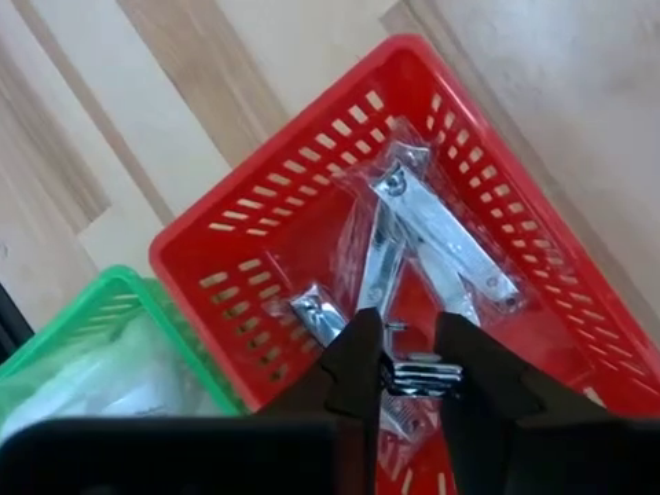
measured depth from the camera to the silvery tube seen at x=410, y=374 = 8.1 cm
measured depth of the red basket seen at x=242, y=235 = 17.6 cm
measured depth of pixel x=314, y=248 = 19.5 cm
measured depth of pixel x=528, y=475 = 5.3 cm
